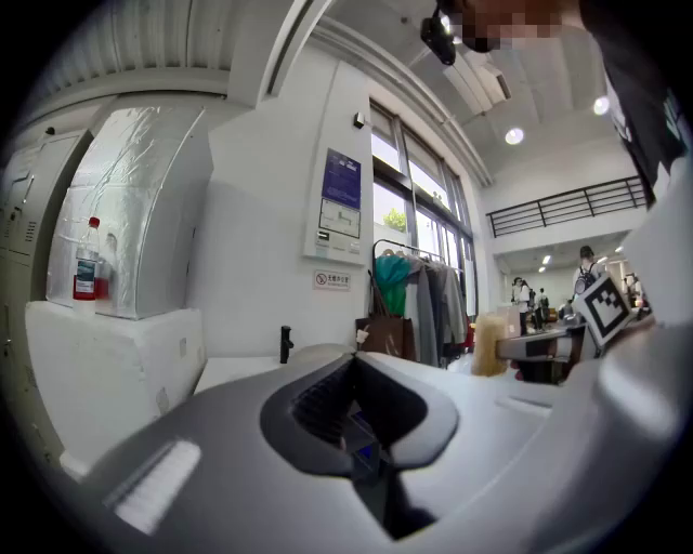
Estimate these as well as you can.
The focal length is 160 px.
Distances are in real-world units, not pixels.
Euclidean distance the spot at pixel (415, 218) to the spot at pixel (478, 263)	9.7 ft
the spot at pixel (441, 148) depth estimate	10.5 ft
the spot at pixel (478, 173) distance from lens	13.0 ft
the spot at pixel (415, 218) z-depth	6.6 ft
